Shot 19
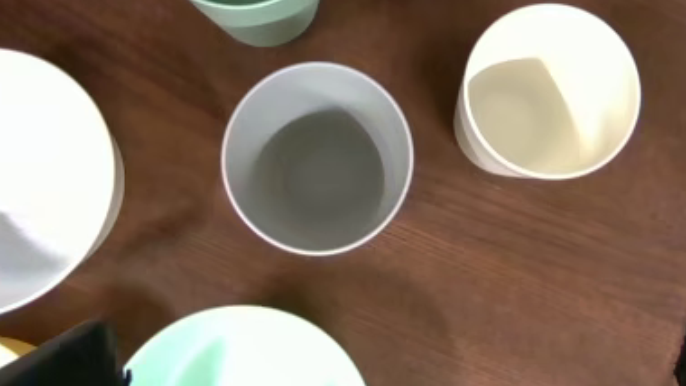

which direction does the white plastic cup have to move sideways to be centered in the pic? left
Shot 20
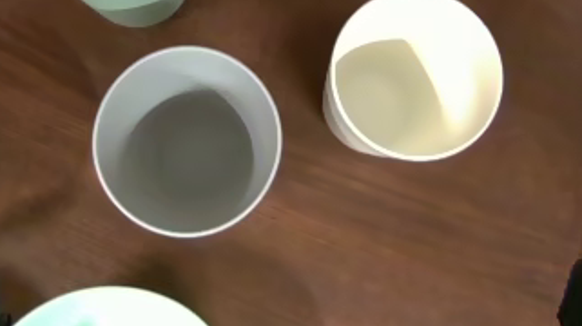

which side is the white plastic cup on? right
